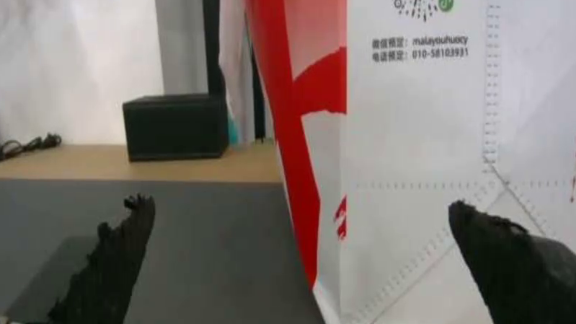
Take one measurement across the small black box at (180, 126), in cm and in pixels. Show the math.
Real size ~ 21.1 cm
Edge pixels: (125, 129), (227, 124)
Size in the image = sqrt((227 - 125)**2 + (129 - 124)**2) = 102 px
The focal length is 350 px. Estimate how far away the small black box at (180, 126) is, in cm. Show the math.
Depth = focal length * real size / size in the image = 350 * 21.1 / 102 = 72.4 cm
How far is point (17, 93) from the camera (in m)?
0.95
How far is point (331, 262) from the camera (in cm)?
25.3
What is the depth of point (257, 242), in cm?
42.0
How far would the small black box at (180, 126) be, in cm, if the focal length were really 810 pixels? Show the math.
Depth = focal length * real size / size in the image = 810 * 21.1 / 102 = 167.6 cm
